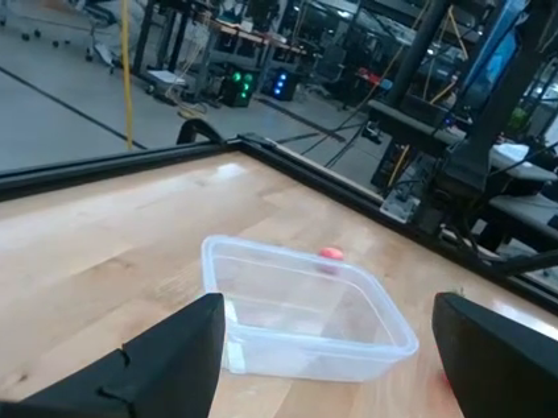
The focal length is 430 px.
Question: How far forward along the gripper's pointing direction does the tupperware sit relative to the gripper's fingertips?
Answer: 26.5 cm

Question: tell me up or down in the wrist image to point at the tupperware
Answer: Down

